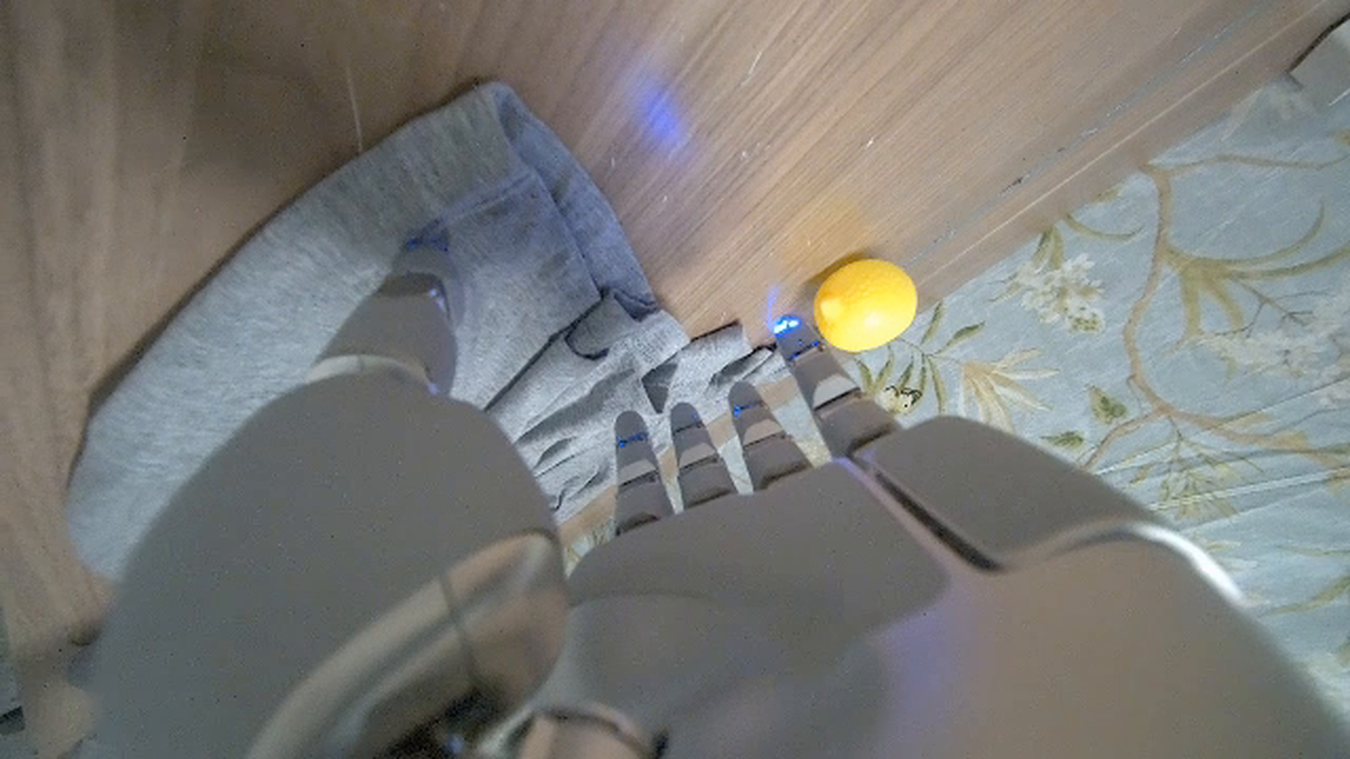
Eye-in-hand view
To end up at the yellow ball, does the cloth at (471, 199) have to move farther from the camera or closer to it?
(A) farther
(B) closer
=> (A)
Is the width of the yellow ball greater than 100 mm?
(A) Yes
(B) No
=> (B)
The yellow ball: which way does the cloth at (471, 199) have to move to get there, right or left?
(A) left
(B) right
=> (B)
